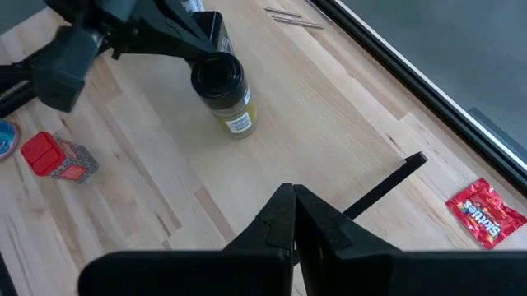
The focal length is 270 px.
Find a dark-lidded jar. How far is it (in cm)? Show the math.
Position in the image: (220, 85)
Edges: (209, 108), (246, 81)
Span in the image = √((246 - 209)² + (108 - 81)²) = 46 px
Real span ≈ 4.0 cm
Distance from the camera = focal length · real span / span in the image = 270 · 4.0 / 46 = 23.5 cm
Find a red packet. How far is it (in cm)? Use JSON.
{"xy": [491, 220], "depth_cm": 39.3}
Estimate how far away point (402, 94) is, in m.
0.47
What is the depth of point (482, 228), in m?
0.39
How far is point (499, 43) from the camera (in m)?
1.32
